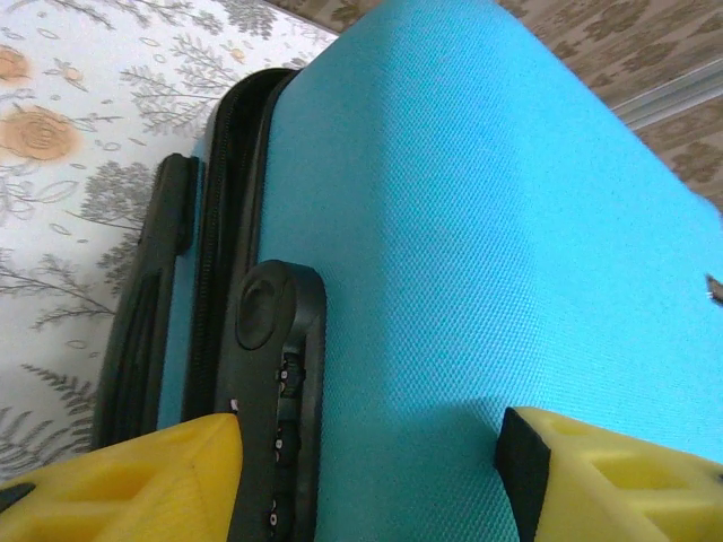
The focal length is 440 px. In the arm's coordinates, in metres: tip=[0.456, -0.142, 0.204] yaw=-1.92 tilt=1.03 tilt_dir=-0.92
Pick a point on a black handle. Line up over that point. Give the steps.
Black handle: pixel (277, 361)
Spot straight below the gripper: (311, 433)
Offset right in the picture: about -0.009 m
Offset up in the picture: about 0.017 m
Picture right, in the arm's axes = (cos(yaw), sin(yaw)) = (cos(-1.92), sin(-1.92)) = (-0.342, -0.940)
Picture up, in the arm's axes = (-sin(yaw), cos(yaw)) = (0.940, -0.342)
Move = offset right * picture right + offset up * picture up = -0.009 * (-0.342, -0.940) + 0.017 * (0.940, -0.342) = (0.019, 0.003) m
New position = tip + move = (0.456, -0.142) + (0.019, 0.003) = (0.475, -0.139) m
Distance to move = sqrt(0.019^2 + 0.003^2) = 0.019 m
Already lined up (within 0.02 m)? 0.019 < 0.02, so yes
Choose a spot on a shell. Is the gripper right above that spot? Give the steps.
Shell: pixel (475, 250)
Spot straight below the gripper: (311, 433)
Offset right in the picture: about 0.027 m
Offset up in the picture: about 0.045 m
Picture right, in the arm's axes = (cos(yaw), sin(yaw)) = (cos(-1.92), sin(-1.92)) = (-0.342, -0.940)
Picture up, in the arm's axes = (-sin(yaw), cos(yaw)) = (0.940, -0.342)
Move = offset right * picture right + offset up * picture up = 0.027 * (-0.342, -0.940) + 0.045 * (0.940, -0.342) = (0.033, -0.041) m
New position = tip + move = (0.456, -0.142) + (0.033, -0.041) = (0.489, -0.183) m
Distance to move = sqrt(0.033^2 + (-0.041)^2) = 0.053 m
Lined up (within 0.02 m)? 0.053 >= 0.02, so no
